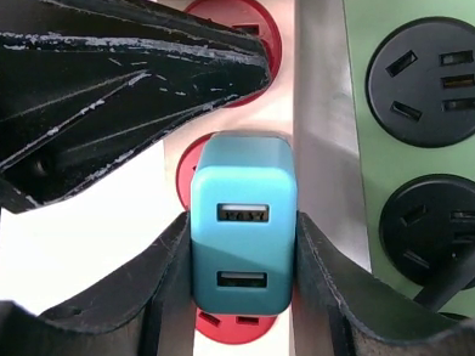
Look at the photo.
<question>What side-to-side motion aligns the claw with the green power strip in millimeters?</question>
<answer>Right 54 millimetres.</answer>
<question>Would a 10 millimetres advance of the TCP along its approach vector fall short of the green power strip?</question>
<answer>Yes.</answer>
<question>my fingertips and the teal USB charger plug, less than 20 millimetres apart?</question>
<answer>No.</answer>
